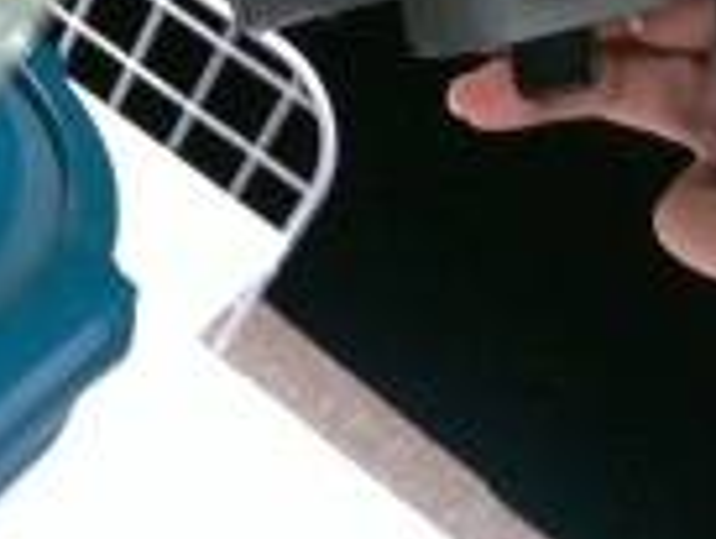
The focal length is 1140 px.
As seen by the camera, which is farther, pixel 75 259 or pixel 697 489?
pixel 697 489

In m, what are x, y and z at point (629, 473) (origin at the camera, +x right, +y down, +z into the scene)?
(0.289, 0.220, 1.378)

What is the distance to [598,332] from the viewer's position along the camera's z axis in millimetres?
1306

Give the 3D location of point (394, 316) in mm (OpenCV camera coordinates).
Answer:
(37, 53, 1391)

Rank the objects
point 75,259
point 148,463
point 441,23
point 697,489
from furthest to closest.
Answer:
point 697,489 → point 148,463 → point 75,259 → point 441,23

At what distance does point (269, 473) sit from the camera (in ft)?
1.912

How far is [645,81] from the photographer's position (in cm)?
28.2

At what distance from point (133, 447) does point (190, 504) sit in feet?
0.124

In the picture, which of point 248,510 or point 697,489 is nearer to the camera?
point 248,510

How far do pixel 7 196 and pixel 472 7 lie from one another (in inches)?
3.43

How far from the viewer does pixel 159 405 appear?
1.889ft

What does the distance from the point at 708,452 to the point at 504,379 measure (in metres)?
0.217

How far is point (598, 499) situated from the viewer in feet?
4.626

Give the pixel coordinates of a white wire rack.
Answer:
[195,60]

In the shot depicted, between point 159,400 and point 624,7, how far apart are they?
439 mm

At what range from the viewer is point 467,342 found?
4.506ft

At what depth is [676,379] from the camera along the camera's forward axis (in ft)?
4.268

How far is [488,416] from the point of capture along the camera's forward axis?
1.407 metres
